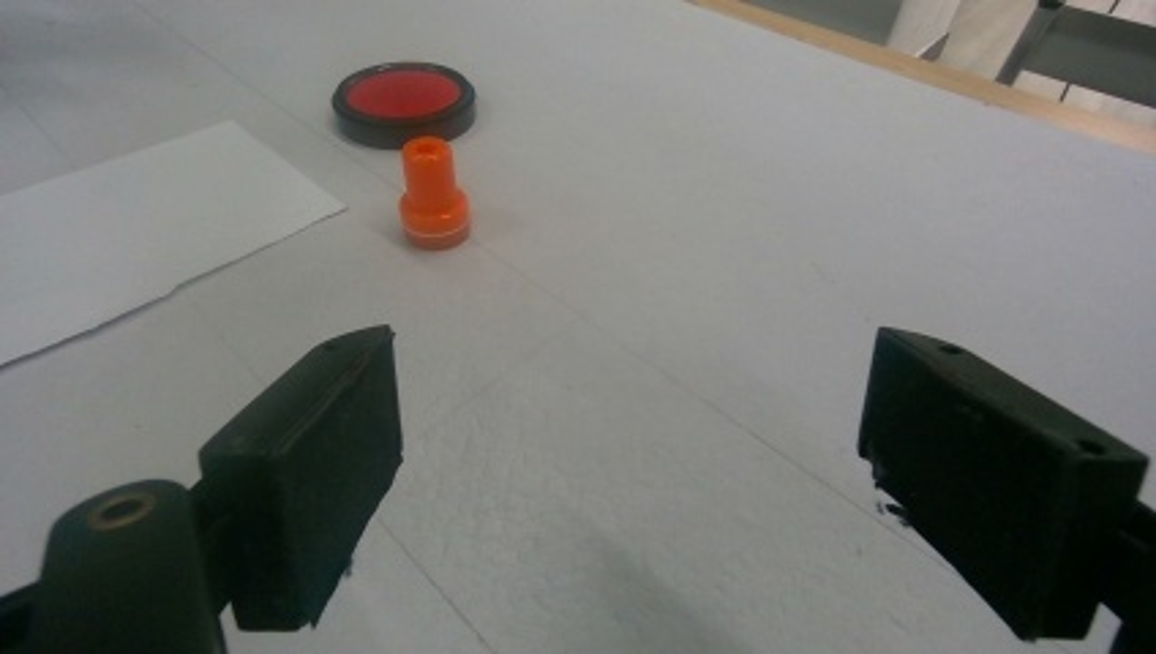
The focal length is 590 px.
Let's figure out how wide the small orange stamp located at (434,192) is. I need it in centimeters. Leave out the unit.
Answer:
2.2
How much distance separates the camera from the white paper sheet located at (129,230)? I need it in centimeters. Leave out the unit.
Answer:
22.8
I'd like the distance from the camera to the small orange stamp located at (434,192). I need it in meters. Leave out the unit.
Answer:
0.213
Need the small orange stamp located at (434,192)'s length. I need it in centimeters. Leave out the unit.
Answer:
4.0
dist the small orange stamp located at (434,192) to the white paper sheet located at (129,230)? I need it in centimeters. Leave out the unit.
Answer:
12.4
